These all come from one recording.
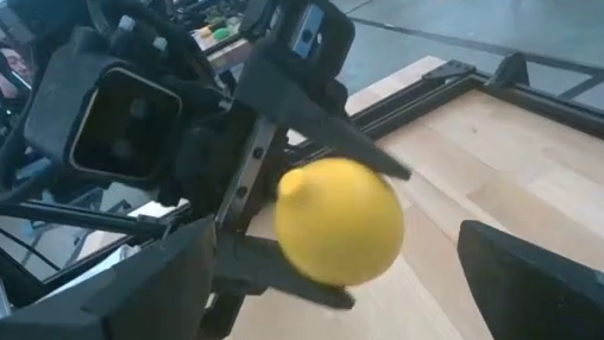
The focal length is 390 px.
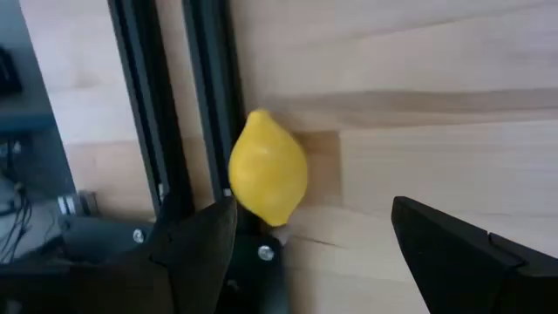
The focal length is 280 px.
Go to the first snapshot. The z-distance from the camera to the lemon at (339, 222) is 125mm.
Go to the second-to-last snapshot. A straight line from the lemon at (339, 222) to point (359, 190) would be 13mm long.
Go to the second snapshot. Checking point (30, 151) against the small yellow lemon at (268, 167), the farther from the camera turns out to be point (30, 151).
